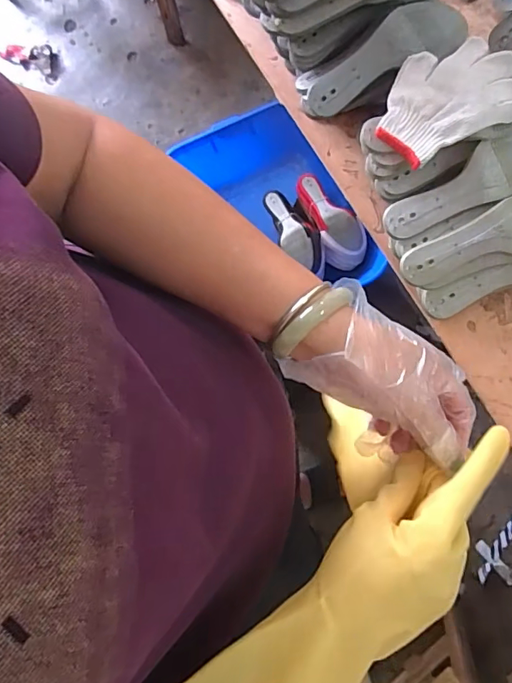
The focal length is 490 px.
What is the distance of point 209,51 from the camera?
162.9 centimetres

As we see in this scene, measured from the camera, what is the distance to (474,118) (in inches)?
21.40

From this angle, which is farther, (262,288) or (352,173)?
(352,173)

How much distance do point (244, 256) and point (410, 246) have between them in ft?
1.251

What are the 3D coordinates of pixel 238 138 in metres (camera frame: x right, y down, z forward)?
(-0.027, -0.646, 1.514)

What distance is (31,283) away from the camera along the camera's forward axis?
0.192 metres

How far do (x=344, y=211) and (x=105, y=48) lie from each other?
1.091 m

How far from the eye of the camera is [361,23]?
2.094 feet

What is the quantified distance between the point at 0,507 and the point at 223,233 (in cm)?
20.5

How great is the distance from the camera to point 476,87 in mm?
548

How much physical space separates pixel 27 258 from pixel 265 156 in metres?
1.449

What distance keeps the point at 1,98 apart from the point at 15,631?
24.7 centimetres

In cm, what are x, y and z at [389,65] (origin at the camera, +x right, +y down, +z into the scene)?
(18.8, -38.3, 61.1)

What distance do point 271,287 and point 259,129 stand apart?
1284 mm

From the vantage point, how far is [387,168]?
623 millimetres

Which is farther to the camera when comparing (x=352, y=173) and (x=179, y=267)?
(x=352, y=173)

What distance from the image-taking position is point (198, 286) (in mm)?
341

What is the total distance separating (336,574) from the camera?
31.9 cm

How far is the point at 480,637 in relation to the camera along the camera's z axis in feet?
3.809

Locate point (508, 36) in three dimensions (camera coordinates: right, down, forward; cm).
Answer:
(40.3, -48.7, 66.1)
